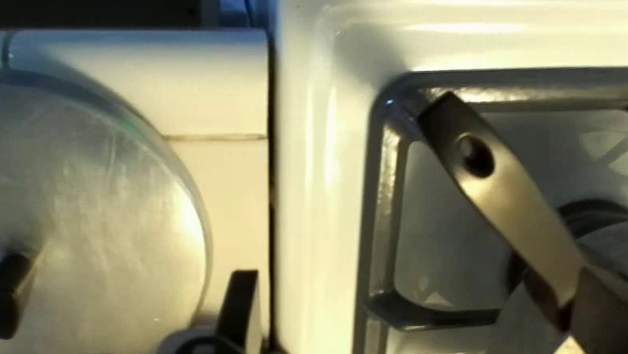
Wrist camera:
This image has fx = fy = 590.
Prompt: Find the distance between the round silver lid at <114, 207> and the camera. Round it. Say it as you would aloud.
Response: Nine inches.

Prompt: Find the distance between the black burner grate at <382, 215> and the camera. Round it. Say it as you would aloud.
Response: Eleven inches.

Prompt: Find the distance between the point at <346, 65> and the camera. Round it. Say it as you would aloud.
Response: Ten inches.

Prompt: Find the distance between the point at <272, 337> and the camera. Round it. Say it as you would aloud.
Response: Twelve inches.

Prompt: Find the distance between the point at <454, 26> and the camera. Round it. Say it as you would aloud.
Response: Ten inches.

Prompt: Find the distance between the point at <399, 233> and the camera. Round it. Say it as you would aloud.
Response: Twelve inches.

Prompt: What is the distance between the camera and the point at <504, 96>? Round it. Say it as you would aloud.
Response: Ten inches.

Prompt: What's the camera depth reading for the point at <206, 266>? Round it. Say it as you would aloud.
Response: Ten inches.

